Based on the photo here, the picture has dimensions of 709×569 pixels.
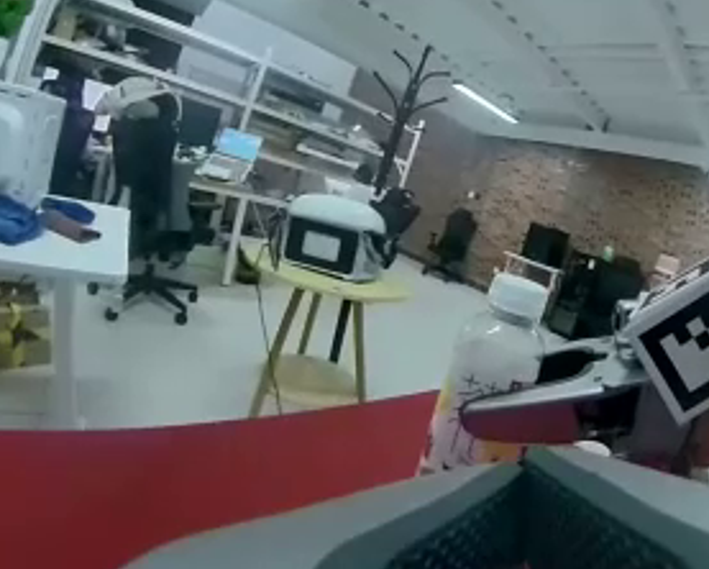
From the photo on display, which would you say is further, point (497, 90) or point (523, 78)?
point (497, 90)

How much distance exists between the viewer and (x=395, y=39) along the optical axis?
4.191 m

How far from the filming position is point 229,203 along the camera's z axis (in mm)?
3898

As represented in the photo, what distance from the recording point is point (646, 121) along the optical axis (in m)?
3.320

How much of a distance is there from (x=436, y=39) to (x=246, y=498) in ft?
15.500

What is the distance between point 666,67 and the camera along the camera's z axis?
226.9 cm

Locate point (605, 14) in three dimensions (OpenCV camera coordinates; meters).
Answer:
(1.698, -2.114, 2.102)

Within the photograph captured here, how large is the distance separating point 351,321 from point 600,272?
2.809 metres

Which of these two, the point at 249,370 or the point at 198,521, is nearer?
the point at 198,521

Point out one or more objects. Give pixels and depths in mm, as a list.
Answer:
- bottle (492, 362): 239 mm

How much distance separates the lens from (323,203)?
50.64 inches

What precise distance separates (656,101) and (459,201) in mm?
3123

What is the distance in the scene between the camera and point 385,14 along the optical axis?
3786mm

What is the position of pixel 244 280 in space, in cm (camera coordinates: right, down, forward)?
(-88.7, -2.8, 331.7)

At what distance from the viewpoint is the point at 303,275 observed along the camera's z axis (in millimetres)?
1255

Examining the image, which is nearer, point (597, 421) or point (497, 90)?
point (597, 421)

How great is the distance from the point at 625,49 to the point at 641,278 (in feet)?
7.838

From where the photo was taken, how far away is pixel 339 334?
6.505 ft
